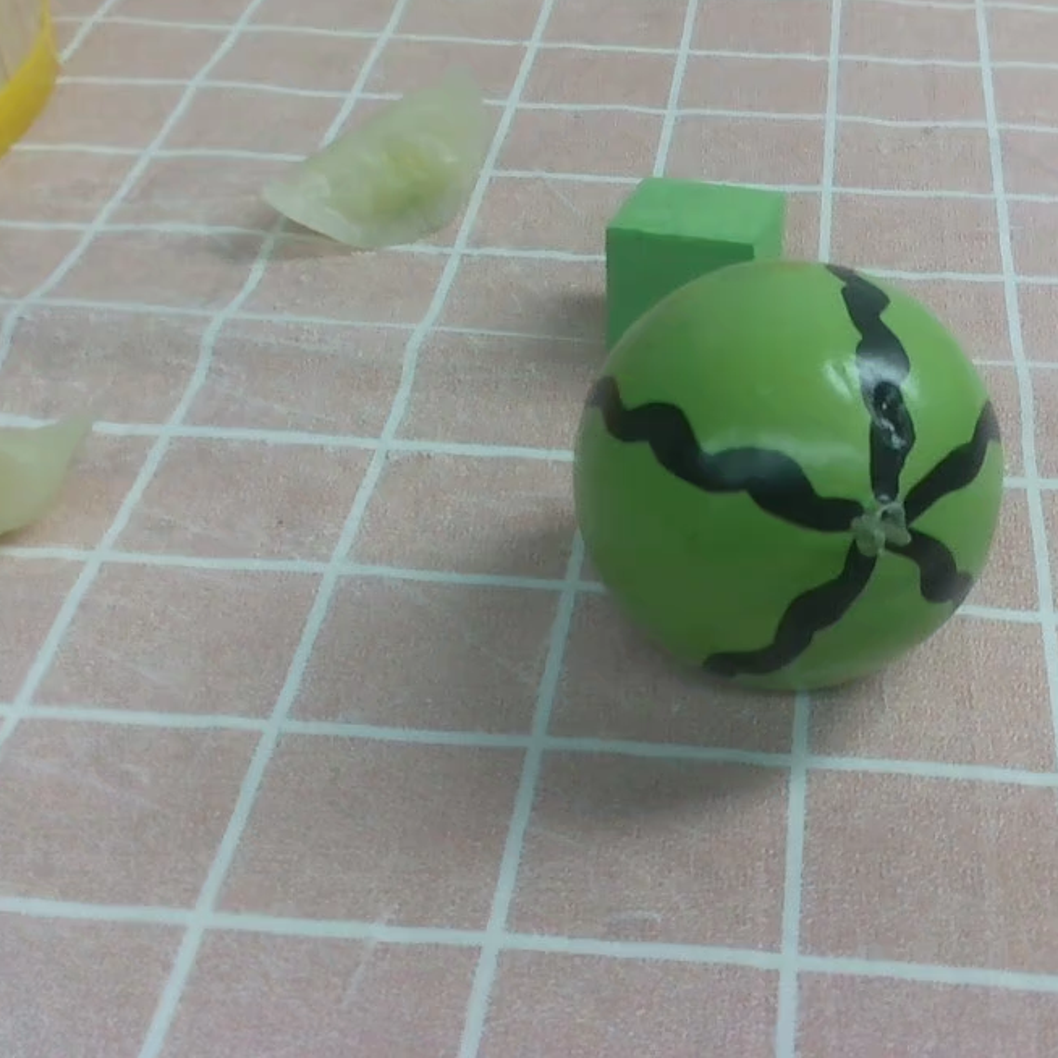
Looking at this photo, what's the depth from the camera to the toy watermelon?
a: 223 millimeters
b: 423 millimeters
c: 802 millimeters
a: 223 millimeters
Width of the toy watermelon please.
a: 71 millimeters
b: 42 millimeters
a: 71 millimeters
